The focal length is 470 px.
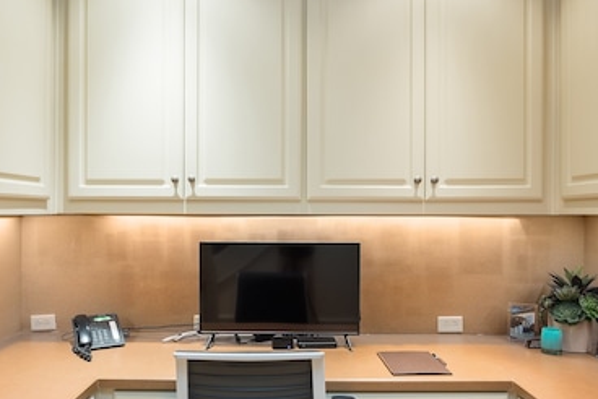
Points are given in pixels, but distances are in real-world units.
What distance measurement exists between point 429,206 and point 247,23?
42.0 inches

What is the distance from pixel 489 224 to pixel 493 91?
2.15 ft

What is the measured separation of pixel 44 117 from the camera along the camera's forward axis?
192 centimetres

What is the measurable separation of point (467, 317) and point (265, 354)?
131cm

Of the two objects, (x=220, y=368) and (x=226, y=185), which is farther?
(x=226, y=185)

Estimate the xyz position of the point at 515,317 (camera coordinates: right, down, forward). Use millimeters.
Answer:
(1012, 552, 2179)

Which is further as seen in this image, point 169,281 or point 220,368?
point 169,281

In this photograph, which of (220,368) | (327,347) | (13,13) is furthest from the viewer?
(327,347)

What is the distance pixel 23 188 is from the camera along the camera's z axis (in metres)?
1.75

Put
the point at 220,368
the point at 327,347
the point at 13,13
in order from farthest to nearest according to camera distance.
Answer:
the point at 327,347, the point at 13,13, the point at 220,368

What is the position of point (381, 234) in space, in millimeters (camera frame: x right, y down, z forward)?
(400, 174, 2304)

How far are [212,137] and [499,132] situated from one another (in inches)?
47.0

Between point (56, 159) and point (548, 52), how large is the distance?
210cm

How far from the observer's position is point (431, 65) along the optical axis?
198cm

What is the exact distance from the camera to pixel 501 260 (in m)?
2.28

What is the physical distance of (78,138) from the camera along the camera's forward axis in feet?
6.52

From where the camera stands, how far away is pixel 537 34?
2.01m

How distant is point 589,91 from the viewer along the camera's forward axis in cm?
179

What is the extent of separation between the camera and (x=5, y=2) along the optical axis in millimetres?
1673

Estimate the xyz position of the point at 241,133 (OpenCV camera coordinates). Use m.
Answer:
(-0.24, -0.27, 1.98)

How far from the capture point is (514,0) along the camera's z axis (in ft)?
6.62

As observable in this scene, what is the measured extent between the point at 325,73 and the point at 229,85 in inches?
15.7

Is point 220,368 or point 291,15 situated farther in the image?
point 291,15
